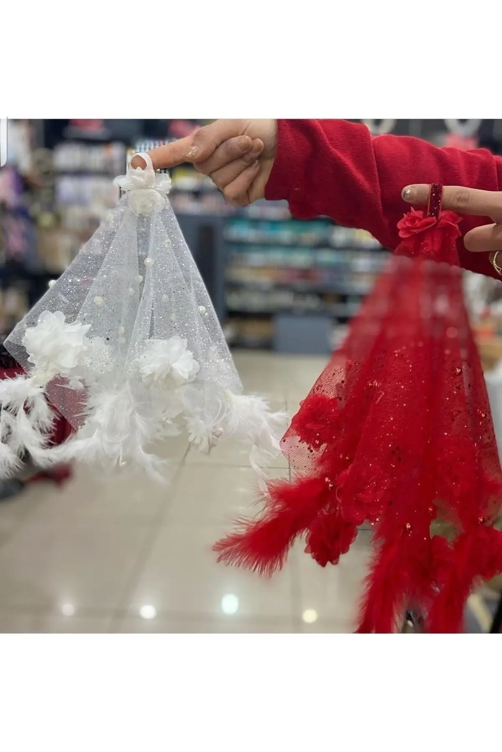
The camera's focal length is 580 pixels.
[request] what is distance of the red fabric flower near <425, 222> to the camera
Measure in cm.
[reply] 46.5 centimeters
[request] width of the white fabric flower near <55, 344> (cm)?
[reply] 5.3 centimeters
[request] What's the span of the red fabric flower near <425, 222> along its longest direction (cm)?
[reply] 5.0 centimeters
